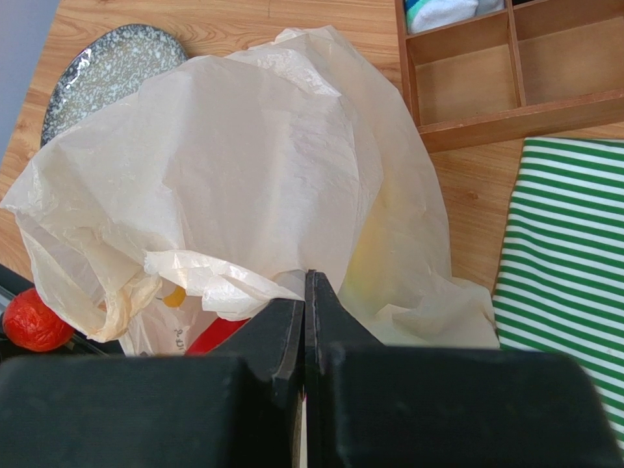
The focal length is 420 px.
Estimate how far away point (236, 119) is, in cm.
17.4
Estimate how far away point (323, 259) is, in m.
0.154
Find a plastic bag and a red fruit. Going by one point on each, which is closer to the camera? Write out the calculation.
Plastic bag: at (247, 177), depth ~ 16.5 cm
Red fruit: at (37, 330), depth ~ 48.5 cm
Comparison: 16.5 < 48.5
Closer: plastic bag
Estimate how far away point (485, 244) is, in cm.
35.1
